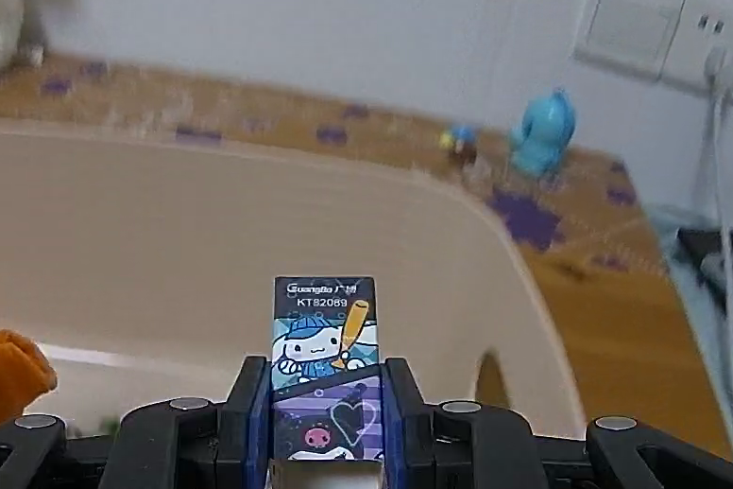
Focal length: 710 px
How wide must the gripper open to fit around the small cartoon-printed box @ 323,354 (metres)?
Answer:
approx. 0.020 metres
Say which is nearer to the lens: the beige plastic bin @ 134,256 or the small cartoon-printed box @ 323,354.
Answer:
the small cartoon-printed box
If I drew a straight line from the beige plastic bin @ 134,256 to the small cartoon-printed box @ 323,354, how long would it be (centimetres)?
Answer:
approx. 18.3 centimetres
